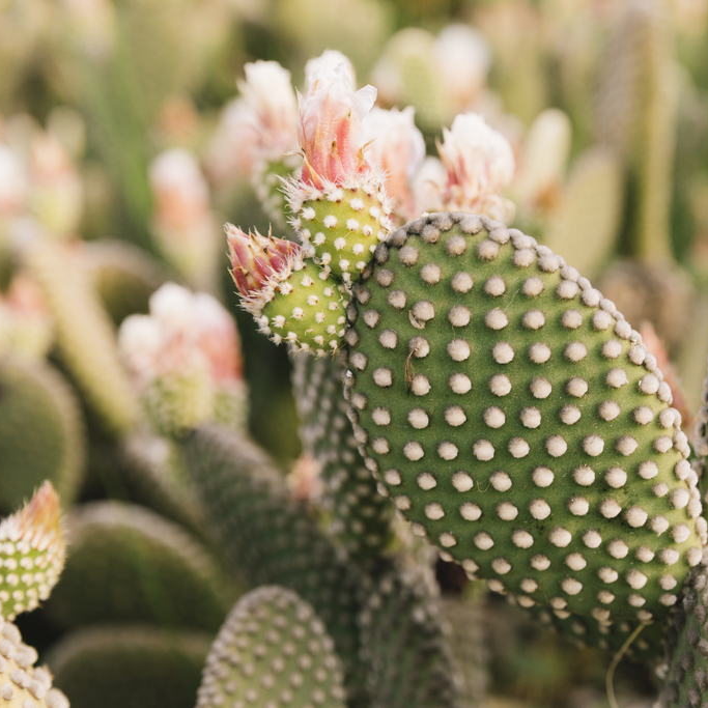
Prompt: Tell me how long the pale pink bud at (333, 129) is, end to end.
Response: Probably 28 mm.

Prompt: How far away from the viewer does the pale pink bud at (333, 129) sit?
Response: Depth: 269 mm.

Prompt: How far would I have to move to get from the pale pink bud at (333, 129) to the bud with pink petal at (185, 361) in a straight line?
Response: I get 148 mm.

Prompt: How much distance separates the camera from the bud with pink petal at (185, 361)?
Response: Somewhere near 389 mm.

